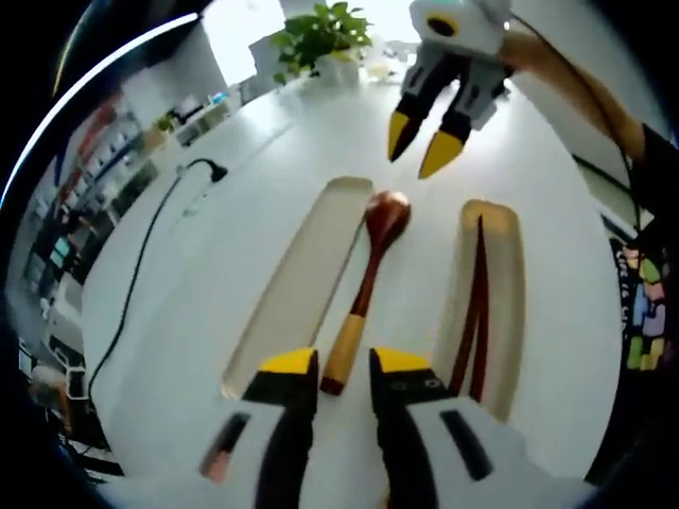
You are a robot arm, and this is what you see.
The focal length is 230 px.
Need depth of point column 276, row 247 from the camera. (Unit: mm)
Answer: 206 mm
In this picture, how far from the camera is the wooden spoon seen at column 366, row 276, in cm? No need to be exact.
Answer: 16 cm
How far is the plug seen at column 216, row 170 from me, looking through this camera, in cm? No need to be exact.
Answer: 33 cm
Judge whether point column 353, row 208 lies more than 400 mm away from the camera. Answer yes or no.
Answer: no
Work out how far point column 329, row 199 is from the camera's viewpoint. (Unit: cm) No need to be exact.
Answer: 23 cm
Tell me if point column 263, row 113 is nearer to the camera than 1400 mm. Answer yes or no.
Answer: yes
